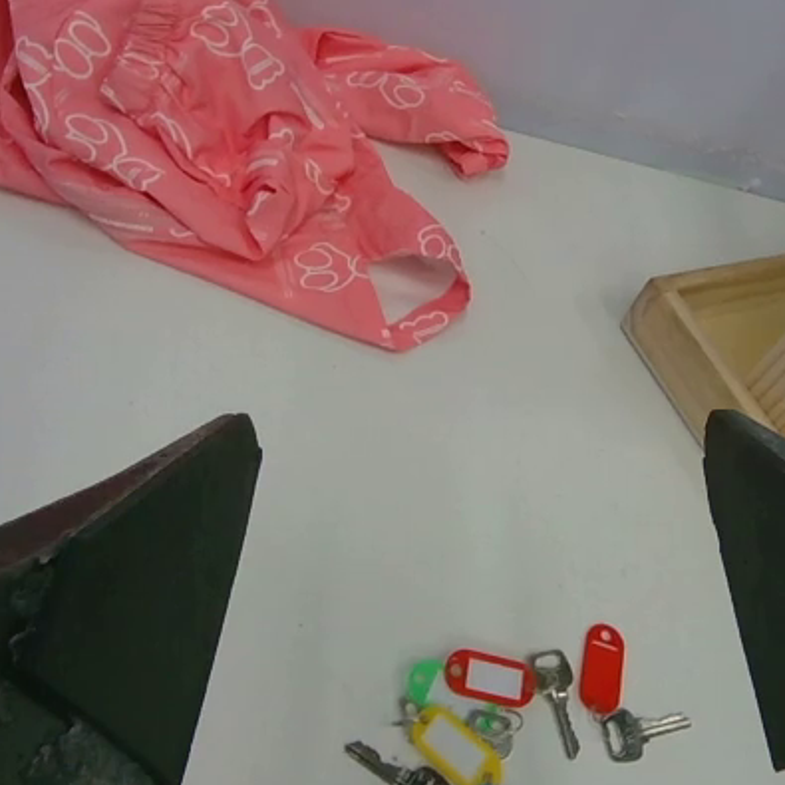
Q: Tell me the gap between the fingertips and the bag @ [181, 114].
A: I'd put it at 43.0 centimeters.
